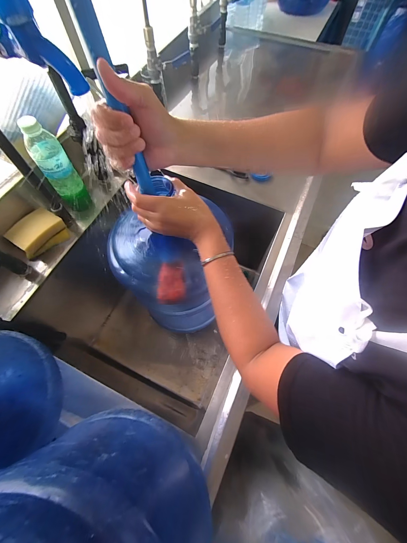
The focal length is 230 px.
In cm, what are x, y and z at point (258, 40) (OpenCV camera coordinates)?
(24.2, -101.2, 98.8)

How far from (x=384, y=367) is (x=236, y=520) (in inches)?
14.83

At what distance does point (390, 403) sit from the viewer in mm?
148

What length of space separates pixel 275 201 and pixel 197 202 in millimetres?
308

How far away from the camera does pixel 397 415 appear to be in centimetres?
14.0

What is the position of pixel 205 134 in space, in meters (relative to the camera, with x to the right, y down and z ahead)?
(0.003, -0.184, 0.303)

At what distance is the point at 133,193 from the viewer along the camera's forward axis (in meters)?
0.322

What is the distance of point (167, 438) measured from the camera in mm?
311

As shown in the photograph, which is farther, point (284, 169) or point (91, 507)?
point (284, 169)

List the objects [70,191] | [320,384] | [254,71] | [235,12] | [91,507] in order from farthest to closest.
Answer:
[235,12]
[254,71]
[70,191]
[320,384]
[91,507]

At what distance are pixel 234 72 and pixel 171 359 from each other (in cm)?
130.7

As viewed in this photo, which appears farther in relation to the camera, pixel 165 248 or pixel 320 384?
pixel 165 248

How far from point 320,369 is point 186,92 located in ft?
3.491

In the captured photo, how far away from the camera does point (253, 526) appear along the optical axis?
1.110ft

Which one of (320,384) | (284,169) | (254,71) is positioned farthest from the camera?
(254,71)

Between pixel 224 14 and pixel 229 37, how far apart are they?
168mm

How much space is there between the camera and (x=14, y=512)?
0.138 metres

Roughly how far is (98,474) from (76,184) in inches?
22.10

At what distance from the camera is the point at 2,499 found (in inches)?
5.84

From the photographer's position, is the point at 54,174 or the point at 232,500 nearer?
the point at 232,500

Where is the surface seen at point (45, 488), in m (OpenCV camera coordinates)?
(-0.110, 0.152, 0.157)

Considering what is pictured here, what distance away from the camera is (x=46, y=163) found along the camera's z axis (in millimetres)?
440

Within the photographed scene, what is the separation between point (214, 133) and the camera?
0.305 meters
